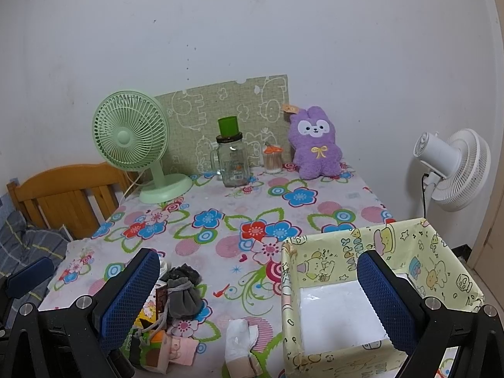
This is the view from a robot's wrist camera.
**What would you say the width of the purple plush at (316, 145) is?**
I'd estimate 12.7 centimeters.

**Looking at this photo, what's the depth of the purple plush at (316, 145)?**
About 63.1 centimeters from the camera.

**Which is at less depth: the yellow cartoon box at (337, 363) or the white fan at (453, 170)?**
Pretty sure it's the yellow cartoon box.

